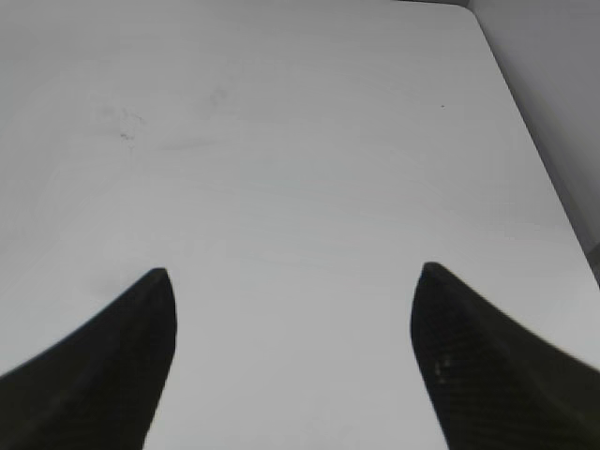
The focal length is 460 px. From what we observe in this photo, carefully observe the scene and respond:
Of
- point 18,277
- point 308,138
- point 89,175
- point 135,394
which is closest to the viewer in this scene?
point 135,394

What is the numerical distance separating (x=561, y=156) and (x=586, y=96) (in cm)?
6.4

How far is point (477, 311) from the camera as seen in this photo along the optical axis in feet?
0.307

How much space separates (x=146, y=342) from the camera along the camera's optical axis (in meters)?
0.099

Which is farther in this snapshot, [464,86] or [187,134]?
[464,86]

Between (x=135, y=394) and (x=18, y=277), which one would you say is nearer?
(x=135, y=394)

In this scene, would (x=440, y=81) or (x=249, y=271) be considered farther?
(x=440, y=81)

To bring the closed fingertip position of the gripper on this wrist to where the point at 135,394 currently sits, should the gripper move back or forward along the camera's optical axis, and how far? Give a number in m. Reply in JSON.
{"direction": "back", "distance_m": 0.027}

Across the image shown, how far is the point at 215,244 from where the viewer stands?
14.42 inches

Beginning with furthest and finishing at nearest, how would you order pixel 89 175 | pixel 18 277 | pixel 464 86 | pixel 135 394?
pixel 464 86, pixel 89 175, pixel 18 277, pixel 135 394

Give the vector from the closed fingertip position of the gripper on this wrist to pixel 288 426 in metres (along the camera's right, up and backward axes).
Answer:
(-0.007, -0.112, -0.170)

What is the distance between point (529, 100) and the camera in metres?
0.531

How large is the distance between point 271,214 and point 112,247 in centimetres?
12.7

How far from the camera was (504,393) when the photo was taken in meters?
0.076

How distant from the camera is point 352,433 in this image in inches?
11.48

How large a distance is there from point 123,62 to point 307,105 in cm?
20.2

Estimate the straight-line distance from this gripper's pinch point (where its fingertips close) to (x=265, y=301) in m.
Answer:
0.225

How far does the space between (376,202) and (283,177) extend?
0.281 ft

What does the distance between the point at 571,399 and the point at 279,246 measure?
31.0 centimetres

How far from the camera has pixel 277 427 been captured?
290 millimetres

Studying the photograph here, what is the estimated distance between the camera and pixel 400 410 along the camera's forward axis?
0.993 ft

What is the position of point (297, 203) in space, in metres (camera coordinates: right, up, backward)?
(-0.004, 0.004, -0.397)

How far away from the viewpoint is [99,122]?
43.6 cm

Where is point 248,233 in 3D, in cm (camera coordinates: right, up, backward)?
(-4.3, -2.1, -37.4)

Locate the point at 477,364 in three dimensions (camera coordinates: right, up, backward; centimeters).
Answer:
(3.3, -2.9, -8.6)

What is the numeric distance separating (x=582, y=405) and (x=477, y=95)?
49.0 centimetres

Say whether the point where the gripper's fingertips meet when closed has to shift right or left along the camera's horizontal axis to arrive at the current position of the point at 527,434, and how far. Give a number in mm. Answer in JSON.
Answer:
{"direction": "right", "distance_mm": 35}
